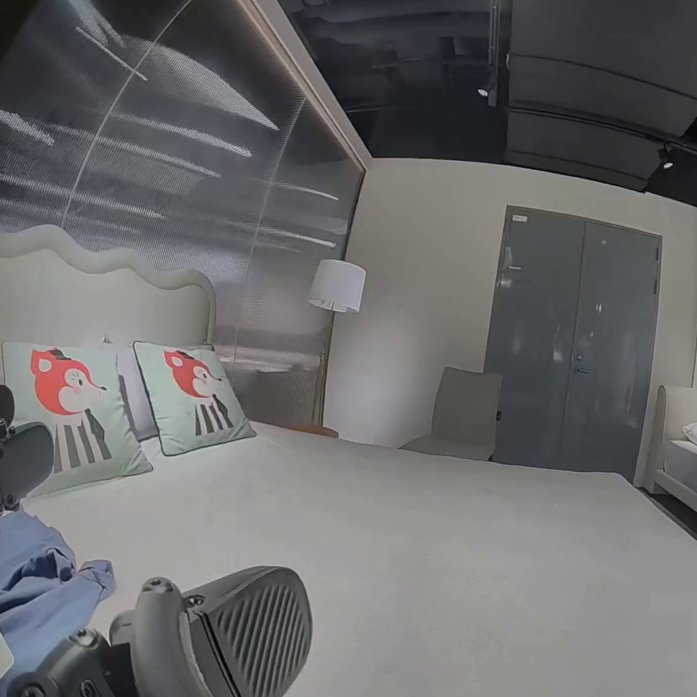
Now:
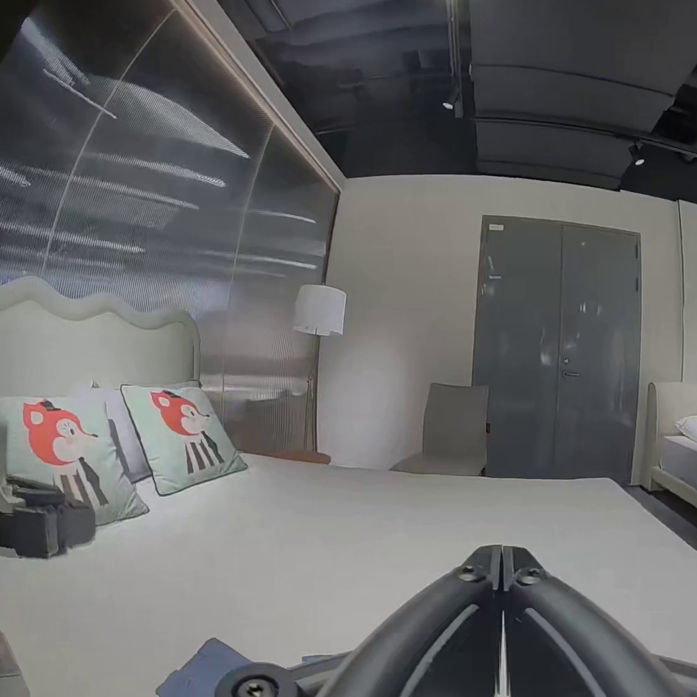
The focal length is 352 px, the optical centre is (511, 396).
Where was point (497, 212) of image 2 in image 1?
[522, 204]
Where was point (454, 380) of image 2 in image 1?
[467, 366]
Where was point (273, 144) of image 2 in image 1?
[303, 118]
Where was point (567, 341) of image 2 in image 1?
[581, 338]
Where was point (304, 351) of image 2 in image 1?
[318, 327]
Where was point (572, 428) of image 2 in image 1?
[579, 424]
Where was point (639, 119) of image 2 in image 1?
[670, 123]
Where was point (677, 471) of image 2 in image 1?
[681, 476]
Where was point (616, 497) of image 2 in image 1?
[624, 493]
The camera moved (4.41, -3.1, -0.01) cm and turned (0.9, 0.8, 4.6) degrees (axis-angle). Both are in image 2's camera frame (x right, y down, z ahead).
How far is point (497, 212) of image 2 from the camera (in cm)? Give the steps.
Same point in image 1: (522, 204)
Lens distortion: too large to triangulate
Depth ≈ 283.3 cm
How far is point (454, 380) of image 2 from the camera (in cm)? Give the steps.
Same point in image 1: (467, 366)
Lens distortion: small
With the camera's turn undone = (467, 366) rotated by (-0.9, -0.8, -4.6) degrees = (460, 375)
Shift in x = 460 − 454 = 6 px, too small to triangulate
Depth ≈ 286.3 cm
